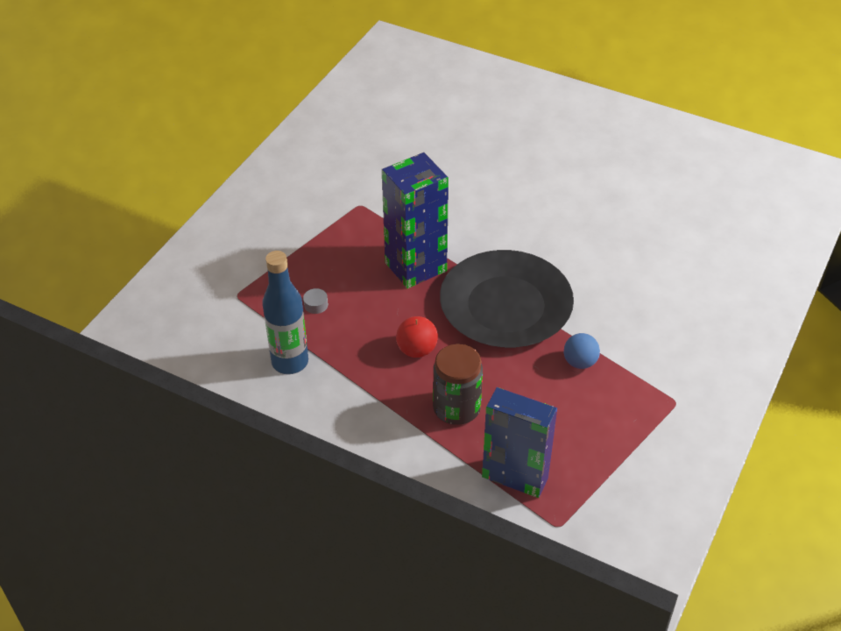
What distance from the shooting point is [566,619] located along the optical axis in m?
1.151

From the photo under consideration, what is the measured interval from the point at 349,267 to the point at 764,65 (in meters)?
2.126

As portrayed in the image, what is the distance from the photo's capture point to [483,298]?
6.468 ft

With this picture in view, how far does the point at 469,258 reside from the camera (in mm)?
2011

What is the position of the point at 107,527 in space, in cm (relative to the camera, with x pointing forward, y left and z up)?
(157.5, 41.8, -28.2)

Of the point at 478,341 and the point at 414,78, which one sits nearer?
the point at 478,341

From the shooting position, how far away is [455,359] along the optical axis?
1739 mm

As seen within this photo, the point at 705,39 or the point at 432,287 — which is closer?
the point at 432,287

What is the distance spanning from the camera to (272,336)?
1.812 metres

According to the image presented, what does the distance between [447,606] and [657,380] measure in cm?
72.5

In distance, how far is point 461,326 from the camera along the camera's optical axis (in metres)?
1.911

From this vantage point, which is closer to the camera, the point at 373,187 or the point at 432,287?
the point at 432,287

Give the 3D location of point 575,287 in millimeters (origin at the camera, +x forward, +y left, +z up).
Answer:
(1997, -262, 48)

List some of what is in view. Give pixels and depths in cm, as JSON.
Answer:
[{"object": "bottle", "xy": [284, 318], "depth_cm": 177.4}, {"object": "jar", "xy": [457, 384], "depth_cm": 172.8}]

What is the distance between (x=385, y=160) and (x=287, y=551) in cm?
103.6

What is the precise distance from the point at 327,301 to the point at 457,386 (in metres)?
0.336

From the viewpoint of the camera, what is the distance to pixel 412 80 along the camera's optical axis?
238.8 centimetres

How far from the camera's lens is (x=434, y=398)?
1787mm
